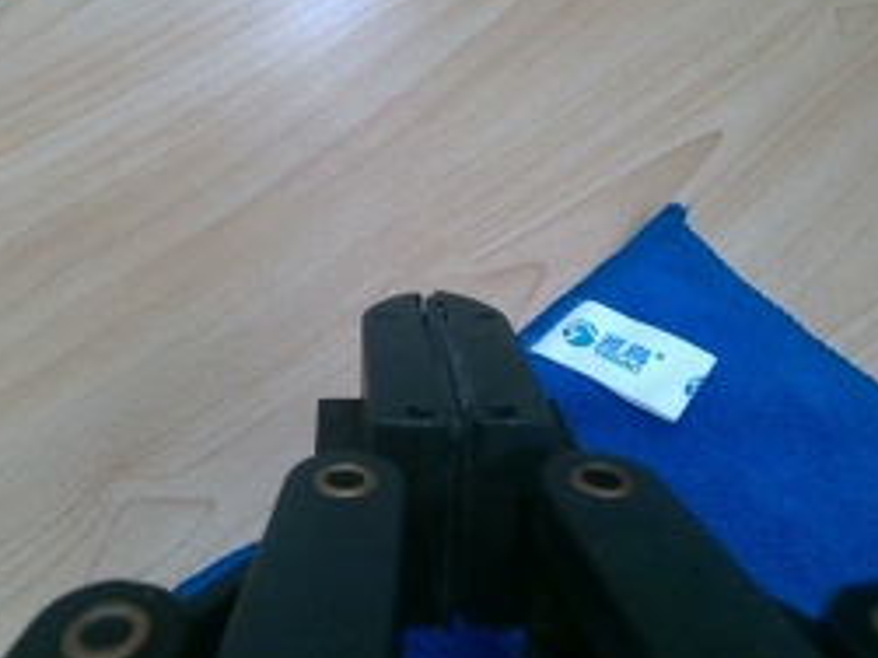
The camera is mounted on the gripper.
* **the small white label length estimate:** 34 millimetres
